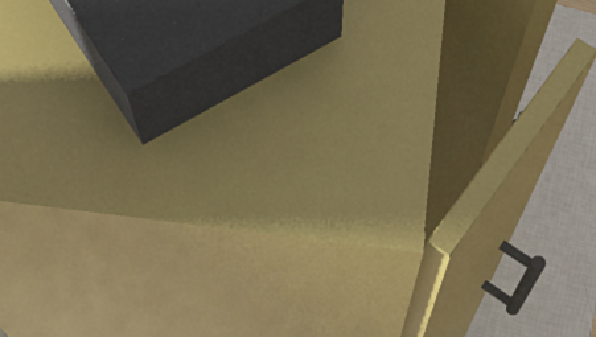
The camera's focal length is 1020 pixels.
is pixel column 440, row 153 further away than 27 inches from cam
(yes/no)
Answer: Yes.
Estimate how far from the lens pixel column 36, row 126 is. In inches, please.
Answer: 21.0
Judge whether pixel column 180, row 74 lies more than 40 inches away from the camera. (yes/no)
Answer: No.
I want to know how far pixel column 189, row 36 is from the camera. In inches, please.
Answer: 19.4
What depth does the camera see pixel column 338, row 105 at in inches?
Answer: 21.1
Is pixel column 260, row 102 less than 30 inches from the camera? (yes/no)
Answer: Yes.
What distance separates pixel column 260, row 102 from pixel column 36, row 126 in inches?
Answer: 4.5
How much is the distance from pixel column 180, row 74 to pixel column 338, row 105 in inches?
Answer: 3.6
